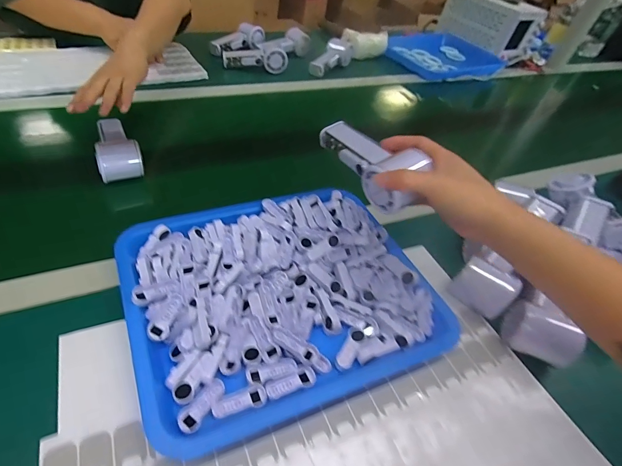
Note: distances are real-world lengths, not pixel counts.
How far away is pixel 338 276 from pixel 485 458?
219mm

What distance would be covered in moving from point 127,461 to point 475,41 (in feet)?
4.586

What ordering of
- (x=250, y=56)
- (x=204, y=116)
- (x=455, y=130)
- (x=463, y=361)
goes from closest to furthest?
(x=463, y=361)
(x=204, y=116)
(x=250, y=56)
(x=455, y=130)

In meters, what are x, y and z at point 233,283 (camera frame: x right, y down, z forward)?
(-0.086, 0.055, 0.379)

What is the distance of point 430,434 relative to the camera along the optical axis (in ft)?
1.150

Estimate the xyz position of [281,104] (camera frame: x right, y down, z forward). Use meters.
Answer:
(-0.068, -0.280, 0.769)

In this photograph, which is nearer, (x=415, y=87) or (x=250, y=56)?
(x=250, y=56)

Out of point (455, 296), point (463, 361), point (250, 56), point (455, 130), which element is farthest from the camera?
point (455, 130)

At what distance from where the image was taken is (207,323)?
34.2 centimetres

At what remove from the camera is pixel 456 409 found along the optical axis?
1.226 feet

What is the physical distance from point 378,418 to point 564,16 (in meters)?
1.309

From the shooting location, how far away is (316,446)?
0.319 m

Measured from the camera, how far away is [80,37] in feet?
2.519

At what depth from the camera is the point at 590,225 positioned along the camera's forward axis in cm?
48.7

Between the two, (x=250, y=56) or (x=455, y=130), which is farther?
(x=455, y=130)

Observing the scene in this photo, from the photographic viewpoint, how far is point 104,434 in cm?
28.3

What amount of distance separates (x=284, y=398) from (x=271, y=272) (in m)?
0.130

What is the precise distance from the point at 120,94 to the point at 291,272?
1.368 ft

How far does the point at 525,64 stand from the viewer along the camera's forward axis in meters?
1.195

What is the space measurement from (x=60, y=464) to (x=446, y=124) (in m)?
1.346

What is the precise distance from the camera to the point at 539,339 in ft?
1.365

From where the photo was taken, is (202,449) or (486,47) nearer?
(202,449)

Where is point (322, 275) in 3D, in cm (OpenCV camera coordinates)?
(1.1, 4.9, 41.4)
